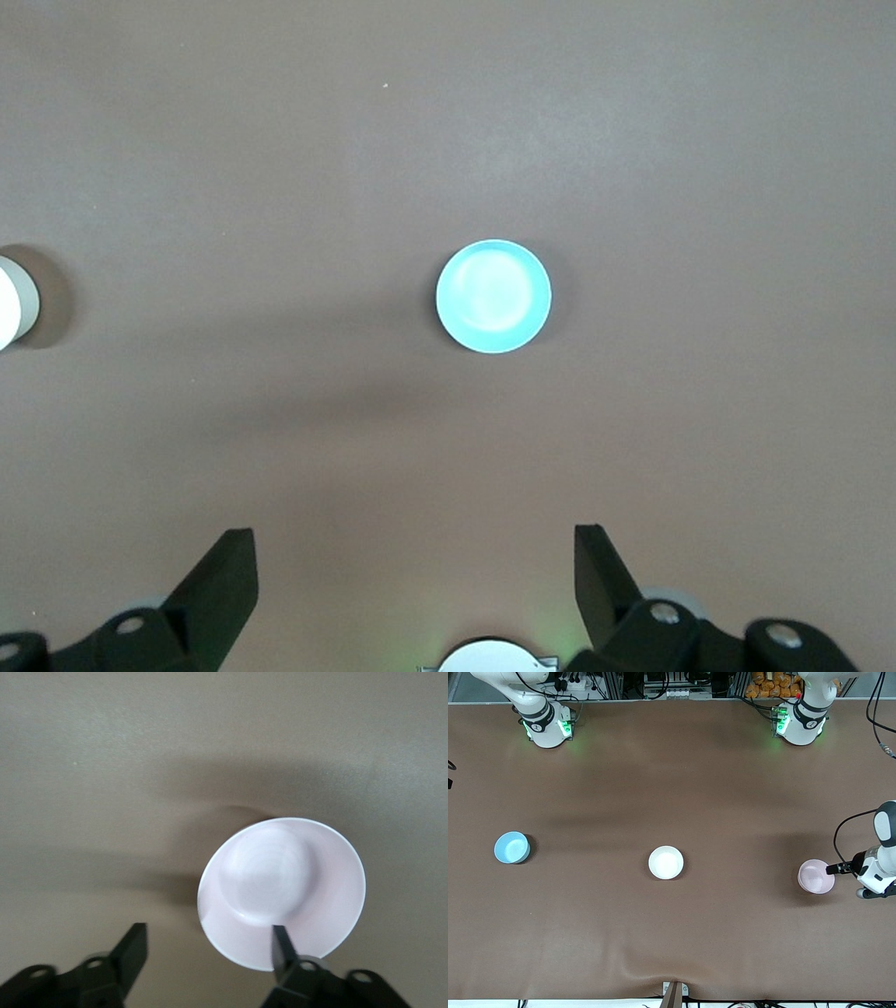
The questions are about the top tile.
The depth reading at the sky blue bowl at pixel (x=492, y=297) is six hundred millimetres.
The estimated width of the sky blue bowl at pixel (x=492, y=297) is one hundred twenty-five millimetres.
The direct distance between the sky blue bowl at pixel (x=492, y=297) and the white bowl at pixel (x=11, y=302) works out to five hundred eight millimetres.
